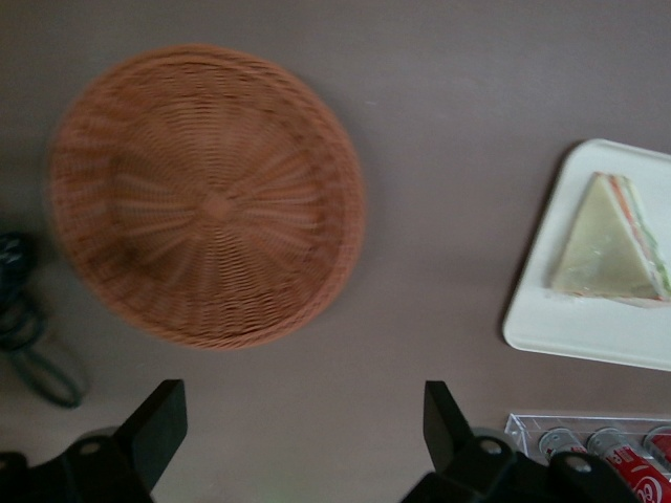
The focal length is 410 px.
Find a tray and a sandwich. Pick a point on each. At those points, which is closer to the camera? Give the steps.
Tray: at (587, 334), depth ≈ 52.5 cm
Sandwich: at (613, 240), depth ≈ 45.9 cm
Comparison: 45.9 < 52.5
Closer: sandwich
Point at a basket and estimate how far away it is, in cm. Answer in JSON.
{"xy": [211, 194], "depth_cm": 41.7}
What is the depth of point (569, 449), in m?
0.559
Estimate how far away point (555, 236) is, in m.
0.476
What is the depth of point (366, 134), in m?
0.421
